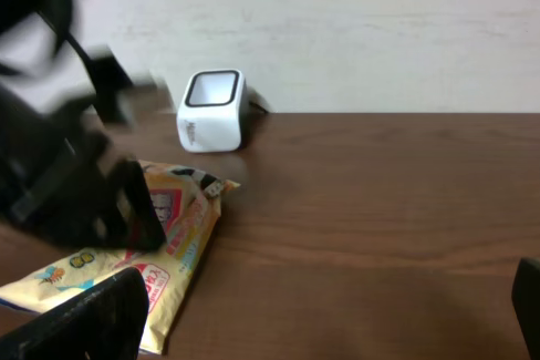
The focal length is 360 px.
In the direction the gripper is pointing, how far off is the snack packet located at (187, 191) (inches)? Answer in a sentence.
Measured along the approach axis, the fingertips are short of the snack packet located at (187, 191) by 9.4 inches.

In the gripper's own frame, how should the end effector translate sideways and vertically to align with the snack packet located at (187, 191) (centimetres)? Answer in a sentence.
Aligning the claw with the snack packet located at (187, 191) in the gripper's frame takes 13.5 centimetres to the left and 9.7 centimetres down.

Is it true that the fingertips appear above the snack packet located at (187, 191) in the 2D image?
No.

